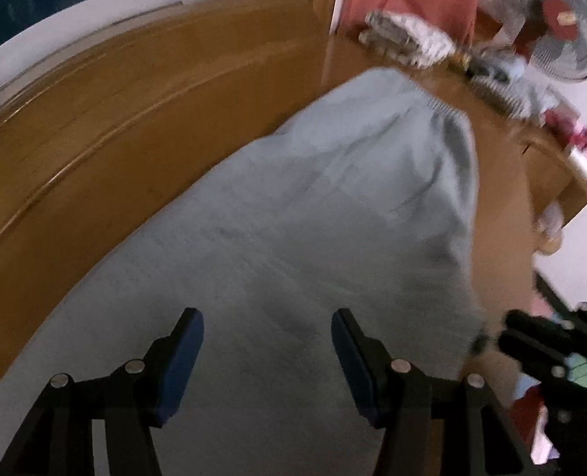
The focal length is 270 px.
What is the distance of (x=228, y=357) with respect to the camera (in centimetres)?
14.5

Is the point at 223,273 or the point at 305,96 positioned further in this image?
the point at 305,96

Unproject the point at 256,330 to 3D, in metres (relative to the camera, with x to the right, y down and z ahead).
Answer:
(-0.022, 0.056, 0.155)

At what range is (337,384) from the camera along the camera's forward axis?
14.5cm

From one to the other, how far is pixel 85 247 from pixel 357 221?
0.21 meters

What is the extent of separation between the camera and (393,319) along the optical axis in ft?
0.56

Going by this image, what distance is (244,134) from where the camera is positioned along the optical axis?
0.796ft

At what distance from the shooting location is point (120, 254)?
6.40 inches

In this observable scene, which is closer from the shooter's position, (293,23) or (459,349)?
(459,349)

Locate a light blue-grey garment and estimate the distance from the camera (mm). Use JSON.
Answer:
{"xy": [319, 212], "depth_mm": 204}

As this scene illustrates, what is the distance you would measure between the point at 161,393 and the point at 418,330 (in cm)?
16.4

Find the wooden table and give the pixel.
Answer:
(98,150)

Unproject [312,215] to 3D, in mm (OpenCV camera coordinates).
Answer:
(15, -17, 202)

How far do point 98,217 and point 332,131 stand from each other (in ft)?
0.74

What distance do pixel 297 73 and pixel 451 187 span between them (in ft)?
0.81

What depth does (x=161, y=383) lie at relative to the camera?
2.71 inches

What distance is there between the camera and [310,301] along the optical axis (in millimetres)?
169

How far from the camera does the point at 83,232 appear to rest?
16.7 cm

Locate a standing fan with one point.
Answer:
(549, 22)
